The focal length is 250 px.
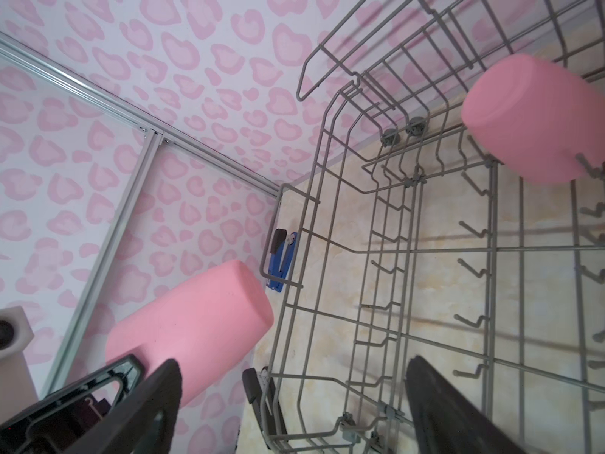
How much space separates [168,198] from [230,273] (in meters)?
0.58

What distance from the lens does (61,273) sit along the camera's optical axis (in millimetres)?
509

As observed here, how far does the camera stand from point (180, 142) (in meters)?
0.69

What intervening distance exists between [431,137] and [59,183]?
75.5 centimetres

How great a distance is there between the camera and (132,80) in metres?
0.56

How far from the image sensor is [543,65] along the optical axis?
0.666 feet

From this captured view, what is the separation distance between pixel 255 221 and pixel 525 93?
71.3 centimetres

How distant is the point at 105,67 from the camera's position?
538 mm

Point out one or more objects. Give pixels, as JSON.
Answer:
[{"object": "dish rack", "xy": [322, 220]}]

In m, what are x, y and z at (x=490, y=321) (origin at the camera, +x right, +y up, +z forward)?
(0.210, -0.099, 0.292)

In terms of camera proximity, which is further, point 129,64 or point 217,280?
point 129,64

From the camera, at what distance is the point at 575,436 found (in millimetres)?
231

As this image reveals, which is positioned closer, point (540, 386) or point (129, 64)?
point (540, 386)

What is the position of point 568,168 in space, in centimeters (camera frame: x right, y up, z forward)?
(23.1, 4.8, 23.3)

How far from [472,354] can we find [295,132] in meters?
0.54

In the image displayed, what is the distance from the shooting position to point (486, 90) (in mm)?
233

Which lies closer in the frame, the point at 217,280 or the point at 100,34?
the point at 217,280

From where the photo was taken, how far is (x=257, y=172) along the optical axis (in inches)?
32.20
